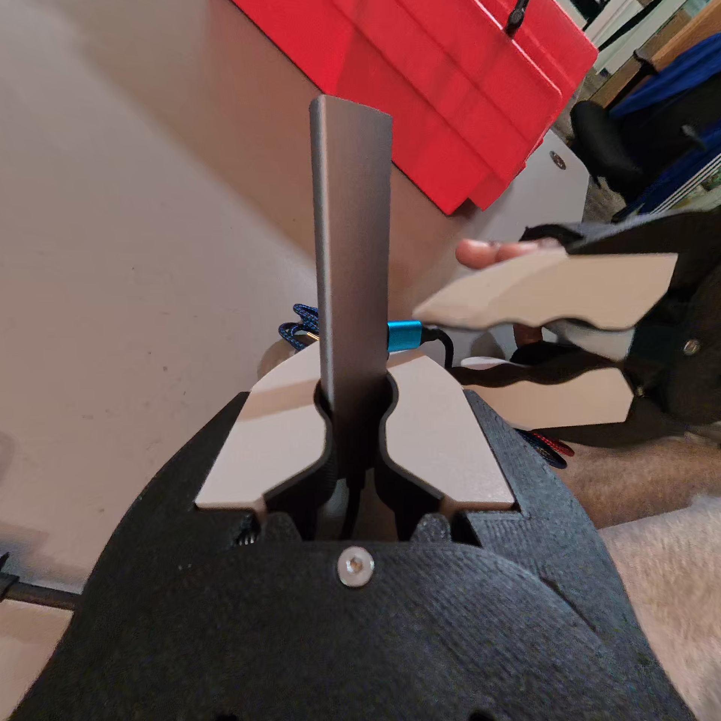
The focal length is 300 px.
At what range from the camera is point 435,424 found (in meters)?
0.082

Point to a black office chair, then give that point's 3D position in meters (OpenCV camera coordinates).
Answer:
(601, 144), at (1.289, -1.158, 1.621)

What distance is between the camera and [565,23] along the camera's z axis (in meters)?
0.281

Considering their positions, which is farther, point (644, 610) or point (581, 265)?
point (644, 610)

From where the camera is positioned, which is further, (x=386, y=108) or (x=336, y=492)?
(x=386, y=108)

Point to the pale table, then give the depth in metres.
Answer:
(117, 234), 0.143 metres

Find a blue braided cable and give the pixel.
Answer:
(296, 328)

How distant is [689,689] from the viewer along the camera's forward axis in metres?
0.147

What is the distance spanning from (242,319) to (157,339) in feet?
0.125

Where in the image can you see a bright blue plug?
(403, 335)

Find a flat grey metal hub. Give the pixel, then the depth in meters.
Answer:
(351, 234), 0.080 meters

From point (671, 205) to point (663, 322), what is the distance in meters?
2.561

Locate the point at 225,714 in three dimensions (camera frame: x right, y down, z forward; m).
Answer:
(-0.016, 0.043, 0.037)

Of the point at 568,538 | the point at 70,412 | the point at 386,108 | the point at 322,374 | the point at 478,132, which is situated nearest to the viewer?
the point at 568,538

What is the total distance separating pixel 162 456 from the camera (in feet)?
0.396

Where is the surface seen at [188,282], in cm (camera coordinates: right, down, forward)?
(-8.5, -3.8, 14.9)

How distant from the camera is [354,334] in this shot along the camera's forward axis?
3.43 inches

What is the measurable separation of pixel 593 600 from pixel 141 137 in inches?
10.01

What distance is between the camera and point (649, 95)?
1.718 meters

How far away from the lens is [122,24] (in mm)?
187

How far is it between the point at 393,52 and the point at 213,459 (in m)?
0.270

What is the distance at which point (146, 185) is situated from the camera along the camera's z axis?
15.7cm
